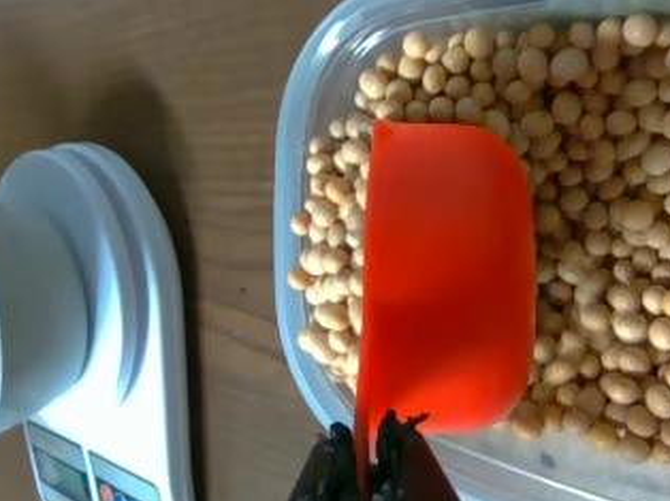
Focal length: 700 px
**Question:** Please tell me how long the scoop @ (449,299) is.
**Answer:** ~5.7 centimetres.

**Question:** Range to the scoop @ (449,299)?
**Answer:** ~11.6 centimetres.

